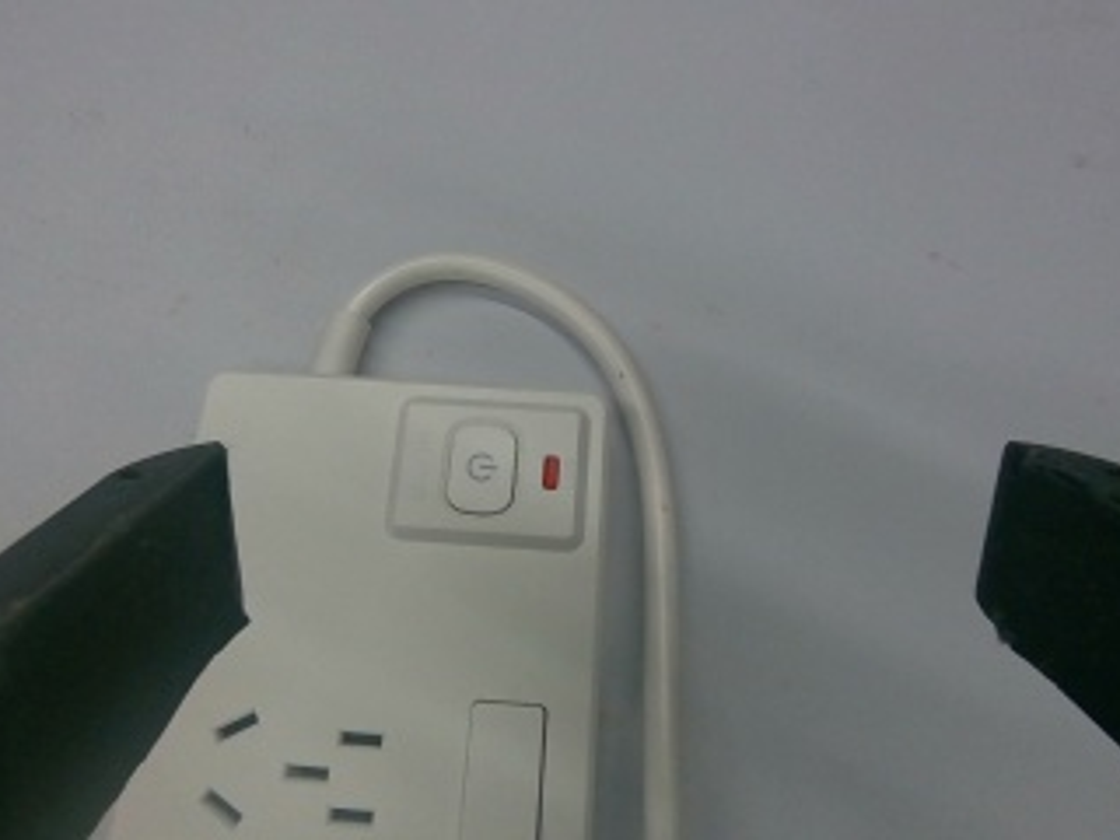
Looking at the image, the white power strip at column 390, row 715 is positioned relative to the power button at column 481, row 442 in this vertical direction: down.
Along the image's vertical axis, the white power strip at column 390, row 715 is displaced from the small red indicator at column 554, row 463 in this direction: down.
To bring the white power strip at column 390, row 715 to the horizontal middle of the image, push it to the right.
